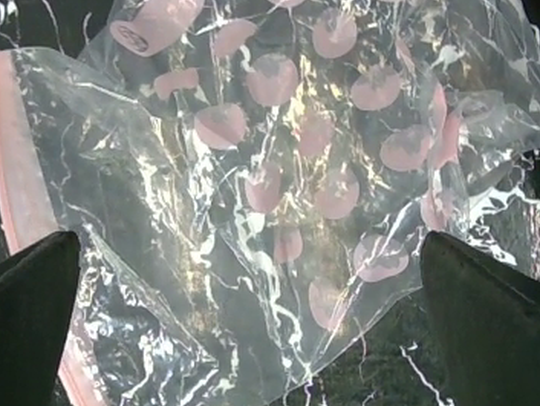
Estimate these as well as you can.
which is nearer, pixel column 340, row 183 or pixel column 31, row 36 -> Pixel column 340, row 183.
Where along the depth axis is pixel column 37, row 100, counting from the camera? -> Around 34.9 cm.
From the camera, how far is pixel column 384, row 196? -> Around 28.7 cm.
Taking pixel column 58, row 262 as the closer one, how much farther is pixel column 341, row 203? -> Around 16.2 cm.
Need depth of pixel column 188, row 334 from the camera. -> Around 31.5 cm.
